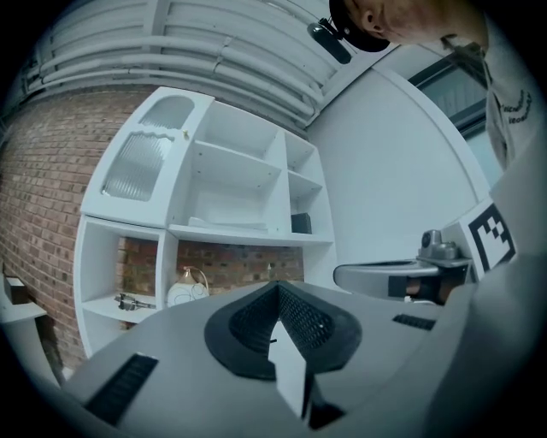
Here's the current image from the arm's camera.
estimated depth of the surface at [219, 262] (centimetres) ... 58.6
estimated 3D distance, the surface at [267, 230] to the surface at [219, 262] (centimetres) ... 32.8
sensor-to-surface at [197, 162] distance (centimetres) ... 47.2
